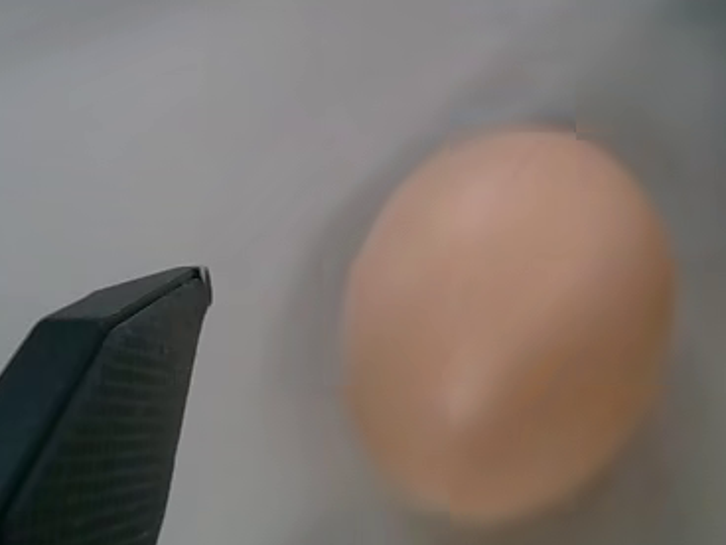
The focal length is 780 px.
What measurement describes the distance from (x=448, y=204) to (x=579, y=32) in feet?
0.199

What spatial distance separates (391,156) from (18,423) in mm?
83

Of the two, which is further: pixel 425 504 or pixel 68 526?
pixel 425 504

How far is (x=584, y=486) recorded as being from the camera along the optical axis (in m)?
0.102

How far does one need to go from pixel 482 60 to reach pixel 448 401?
7.5cm

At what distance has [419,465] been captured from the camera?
0.103 meters

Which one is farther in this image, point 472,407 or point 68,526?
point 472,407

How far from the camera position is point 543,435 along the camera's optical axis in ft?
0.328

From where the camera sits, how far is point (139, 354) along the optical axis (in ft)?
0.267

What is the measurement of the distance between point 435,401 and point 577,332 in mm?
20

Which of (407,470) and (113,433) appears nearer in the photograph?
(113,433)

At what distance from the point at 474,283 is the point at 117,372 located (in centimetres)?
4.8

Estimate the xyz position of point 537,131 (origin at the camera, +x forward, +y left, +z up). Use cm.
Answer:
(13.5, -3.1, 2.5)

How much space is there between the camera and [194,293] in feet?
0.321

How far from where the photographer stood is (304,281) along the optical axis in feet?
0.399

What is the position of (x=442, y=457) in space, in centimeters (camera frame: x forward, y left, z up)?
(10.2, -1.1, -2.4)

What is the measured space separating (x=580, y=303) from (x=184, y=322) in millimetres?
50

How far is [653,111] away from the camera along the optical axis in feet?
0.441

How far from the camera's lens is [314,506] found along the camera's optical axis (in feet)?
0.360

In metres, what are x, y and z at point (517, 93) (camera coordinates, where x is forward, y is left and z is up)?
(0.142, -0.029, 0.033)

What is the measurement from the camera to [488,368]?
3.96 inches
